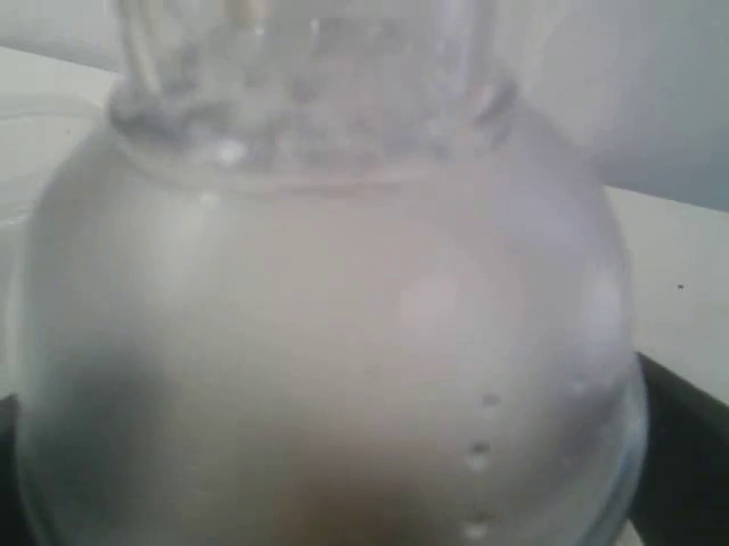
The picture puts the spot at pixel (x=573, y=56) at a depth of 19 inches.
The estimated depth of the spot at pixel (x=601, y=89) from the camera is 18 inches.
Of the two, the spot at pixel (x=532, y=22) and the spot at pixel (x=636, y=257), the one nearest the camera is the spot at pixel (x=636, y=257).
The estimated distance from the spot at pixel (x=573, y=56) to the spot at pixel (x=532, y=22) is 2 inches.
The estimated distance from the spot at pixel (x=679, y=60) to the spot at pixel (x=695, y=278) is 7 inches.
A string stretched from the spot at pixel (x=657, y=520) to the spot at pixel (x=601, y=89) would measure 18 inches.
